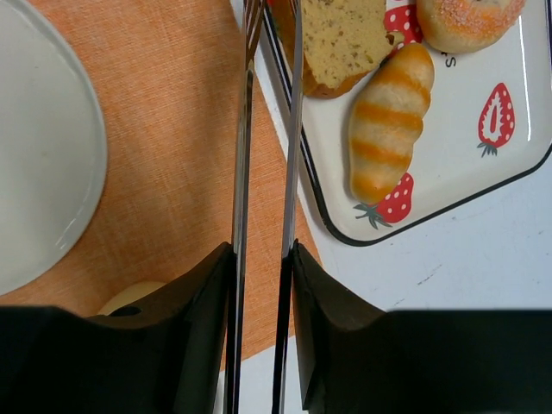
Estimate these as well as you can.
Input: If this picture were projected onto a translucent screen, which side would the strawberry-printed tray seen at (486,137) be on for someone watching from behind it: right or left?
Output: Left
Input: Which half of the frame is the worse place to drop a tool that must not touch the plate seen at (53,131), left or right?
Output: Left
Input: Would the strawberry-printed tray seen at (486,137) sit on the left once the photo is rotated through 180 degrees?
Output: Yes
